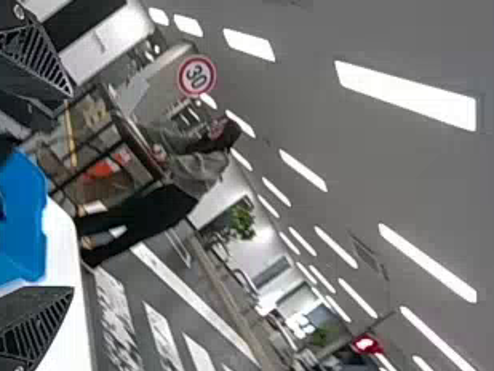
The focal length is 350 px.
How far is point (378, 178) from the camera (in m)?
3.68
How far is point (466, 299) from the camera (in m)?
3.58
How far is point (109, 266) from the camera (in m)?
3.17
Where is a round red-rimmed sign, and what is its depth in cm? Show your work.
Position in the image: (197, 74)
Edges: (178, 75), (216, 75)
Span in pixels = 216 − 178 = 38 px
Actual span ≈ 44.3 cm
Depth = focal length × actual span ÷ span in pixels = 350 × 44.3 ÷ 38 = 408.0 cm
